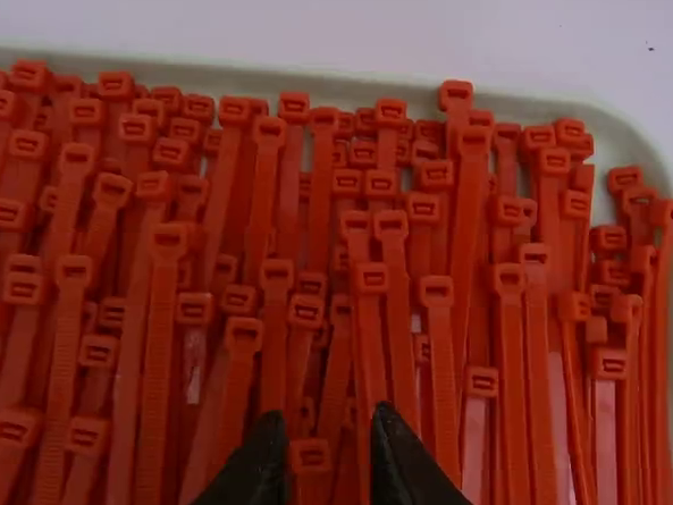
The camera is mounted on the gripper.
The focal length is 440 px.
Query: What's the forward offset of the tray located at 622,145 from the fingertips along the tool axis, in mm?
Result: around 77 mm
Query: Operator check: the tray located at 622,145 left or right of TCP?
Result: right
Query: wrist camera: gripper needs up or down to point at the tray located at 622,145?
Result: up
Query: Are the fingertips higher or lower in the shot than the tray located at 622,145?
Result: lower
